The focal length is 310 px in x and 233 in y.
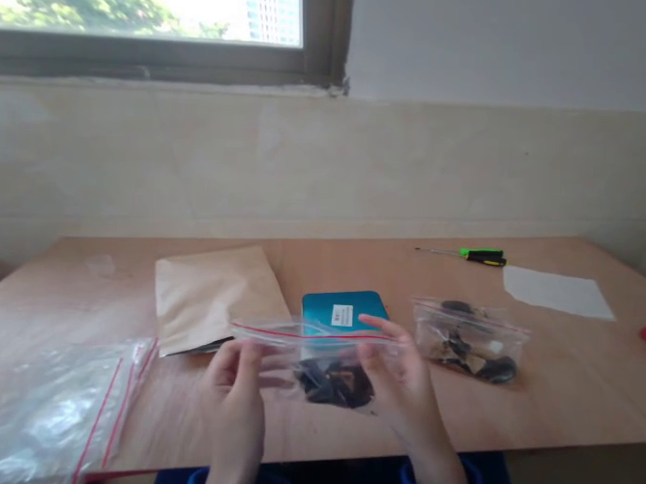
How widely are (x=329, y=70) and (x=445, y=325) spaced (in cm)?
55.1

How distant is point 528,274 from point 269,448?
589 millimetres

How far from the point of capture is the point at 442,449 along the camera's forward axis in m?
0.222

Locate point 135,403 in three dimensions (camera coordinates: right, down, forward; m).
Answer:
(-0.214, 0.247, 0.356)

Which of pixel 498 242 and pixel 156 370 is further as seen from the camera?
pixel 498 242

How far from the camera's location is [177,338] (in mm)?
417

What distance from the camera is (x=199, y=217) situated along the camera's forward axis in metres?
0.673

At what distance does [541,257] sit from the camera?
0.669m

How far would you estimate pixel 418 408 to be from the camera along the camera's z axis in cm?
22.6

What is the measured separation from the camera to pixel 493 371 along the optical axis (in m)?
0.381

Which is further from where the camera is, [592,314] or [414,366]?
[592,314]

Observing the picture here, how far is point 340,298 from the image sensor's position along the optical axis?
0.498 metres

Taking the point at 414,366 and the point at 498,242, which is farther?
the point at 498,242

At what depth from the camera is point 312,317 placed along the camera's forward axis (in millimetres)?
457

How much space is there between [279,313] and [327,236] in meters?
0.299

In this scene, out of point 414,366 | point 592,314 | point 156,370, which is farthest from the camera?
point 592,314

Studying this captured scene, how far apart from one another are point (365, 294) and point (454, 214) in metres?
0.347

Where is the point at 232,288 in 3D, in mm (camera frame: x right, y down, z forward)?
(-140, 99, 488)

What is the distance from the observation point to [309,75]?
1.659 feet

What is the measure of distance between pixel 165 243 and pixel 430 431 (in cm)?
64.5

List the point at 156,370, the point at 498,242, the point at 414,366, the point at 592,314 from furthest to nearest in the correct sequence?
1. the point at 498,242
2. the point at 592,314
3. the point at 156,370
4. the point at 414,366

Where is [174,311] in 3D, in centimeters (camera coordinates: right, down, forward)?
(-21.2, 13.4, 45.0)

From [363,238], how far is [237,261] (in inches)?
11.89
